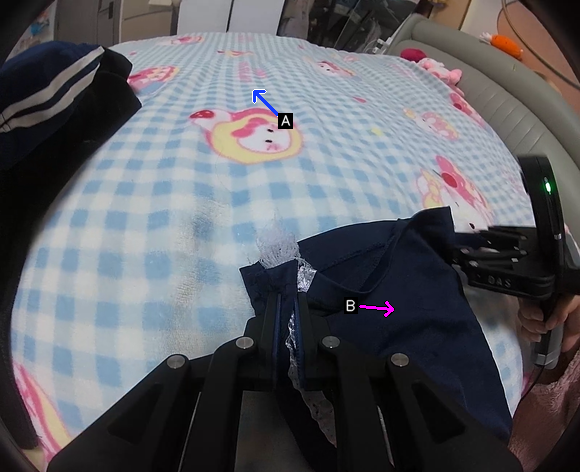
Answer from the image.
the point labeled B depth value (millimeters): 118
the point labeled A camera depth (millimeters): 293
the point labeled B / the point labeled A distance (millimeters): 346
